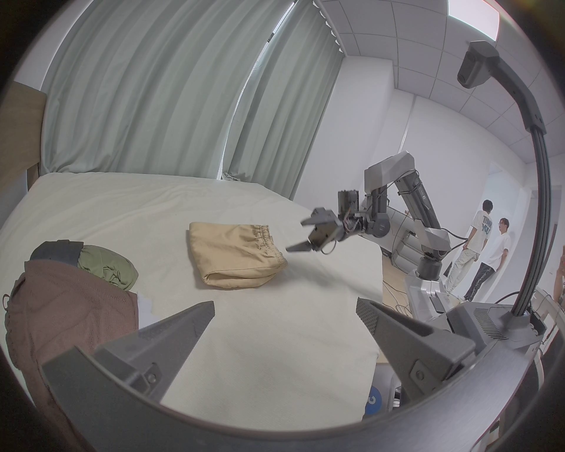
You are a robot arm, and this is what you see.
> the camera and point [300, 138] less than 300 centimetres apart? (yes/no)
yes
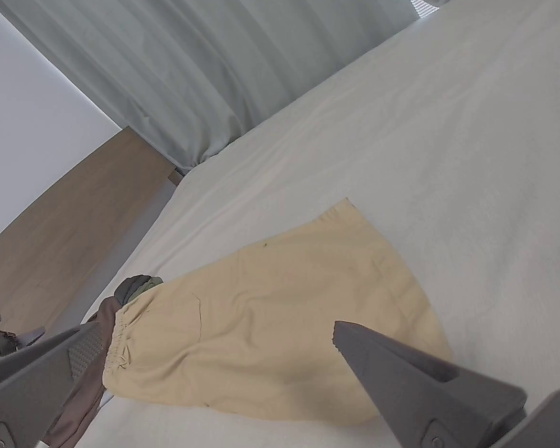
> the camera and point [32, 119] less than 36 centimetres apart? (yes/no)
no
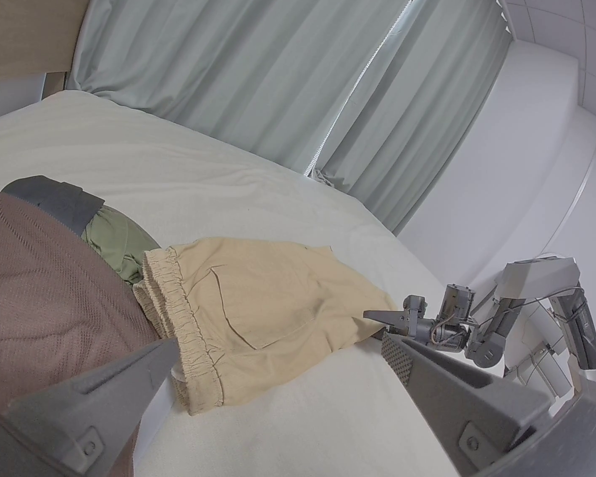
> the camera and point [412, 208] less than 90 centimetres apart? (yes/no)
no
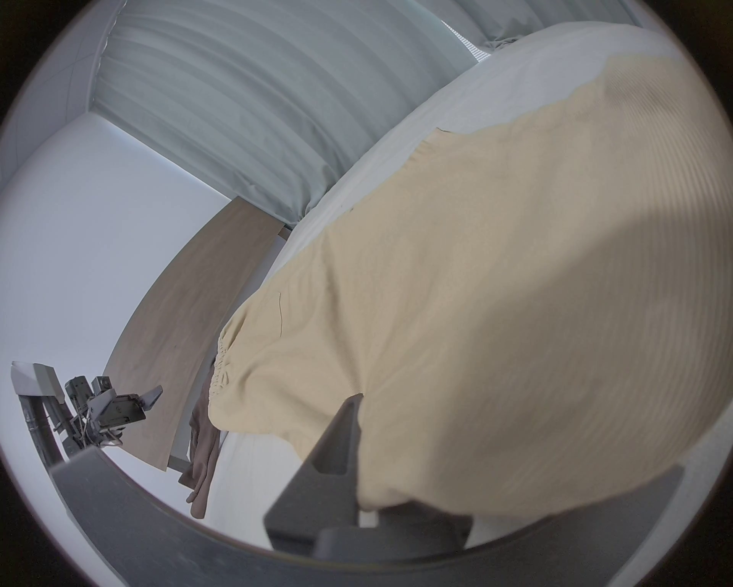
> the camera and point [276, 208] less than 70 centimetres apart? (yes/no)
no
